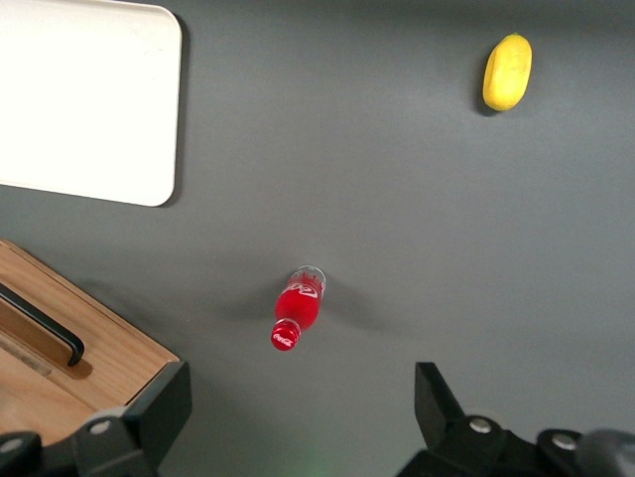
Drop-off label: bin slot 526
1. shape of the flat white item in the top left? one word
Rectangular
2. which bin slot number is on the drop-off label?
The drop-off label says bin slot 526.
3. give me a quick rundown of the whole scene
A gray surface holds a white tray at the top left, a small red bottle near the middle and a yellow fruit-like item at the top right. A wooden piece with a black handle sits at the lower left. Black gripper parts show along the bottom edge.
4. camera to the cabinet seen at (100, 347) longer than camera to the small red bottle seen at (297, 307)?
yes
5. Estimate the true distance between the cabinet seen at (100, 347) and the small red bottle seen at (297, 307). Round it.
31 cm
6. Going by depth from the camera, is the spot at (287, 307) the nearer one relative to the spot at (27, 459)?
no
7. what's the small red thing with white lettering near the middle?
A small red bottle
